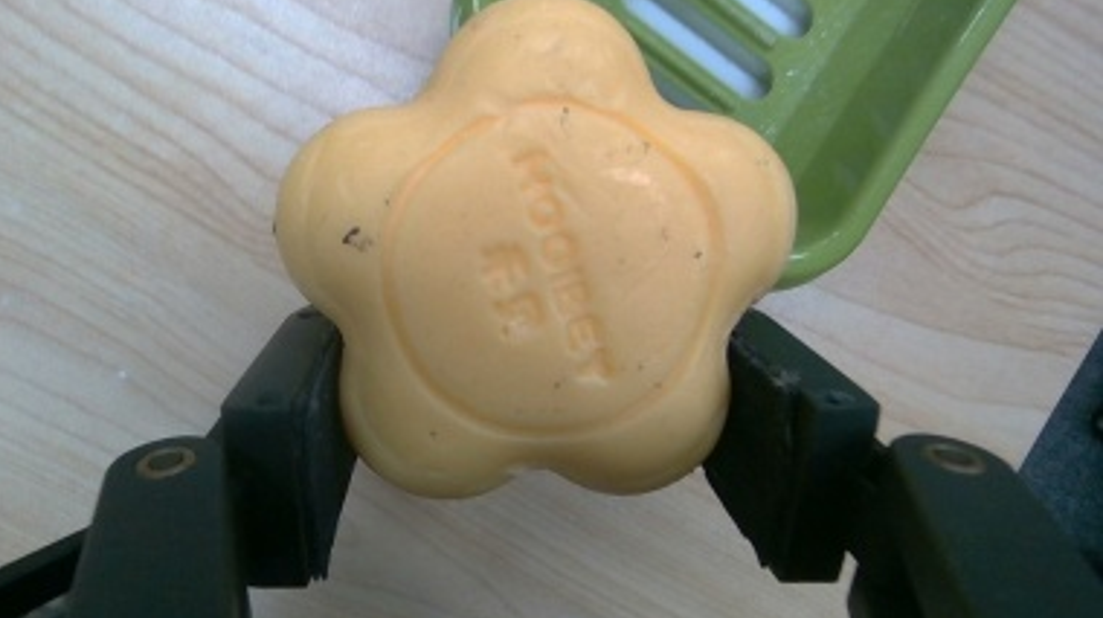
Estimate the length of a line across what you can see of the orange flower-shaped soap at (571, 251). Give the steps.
Actual span ≈ 6.0 cm
Endpoints: (346, 419), (742, 126)
Span in the image = √((742 − 346)² + (419 − 126)²) = 493 px
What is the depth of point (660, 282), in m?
0.070
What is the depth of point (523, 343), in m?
0.071
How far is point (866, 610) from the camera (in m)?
0.068
